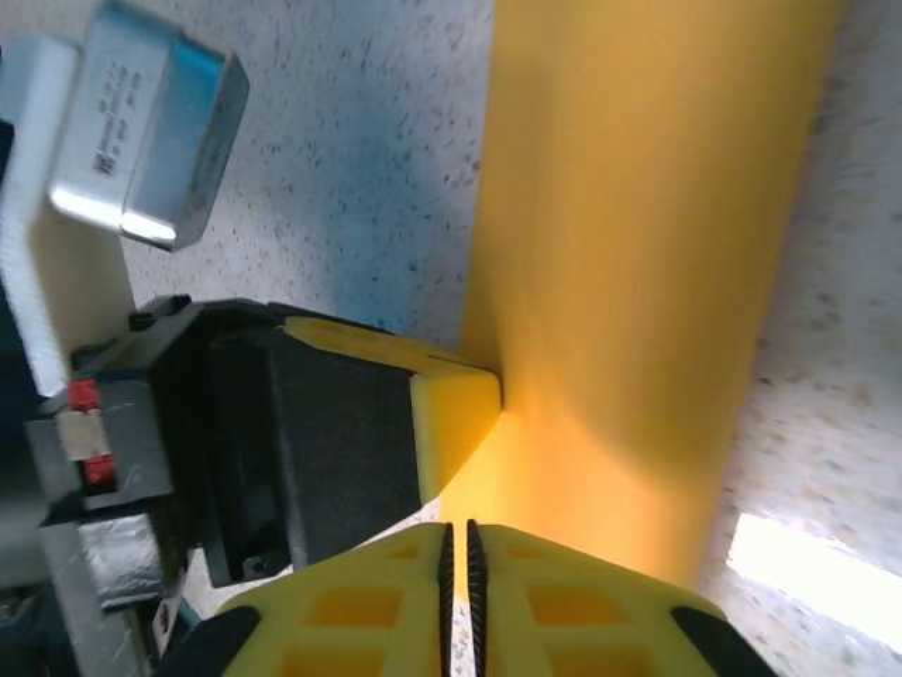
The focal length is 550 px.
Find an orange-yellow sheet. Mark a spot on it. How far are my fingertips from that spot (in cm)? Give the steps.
Where the fingertips would meet: at (461, 549), depth ≈ 9.3 cm
Orange-yellow sheet: at (646, 133), depth ≈ 11.6 cm
Forward = object depth − fingertip depth = 11.6 − 9.3 = 2.3 cm
Right of the fingertips ≈ 4.0 cm
Down from the fingertips ≈ -7.9 cm
Distance = √(forward² + right² + down²) = √(2.3² + 4.0² + (-7.9)²) = 9.1 cm
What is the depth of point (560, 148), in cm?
13.3
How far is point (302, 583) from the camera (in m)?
0.068
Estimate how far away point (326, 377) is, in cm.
12.5
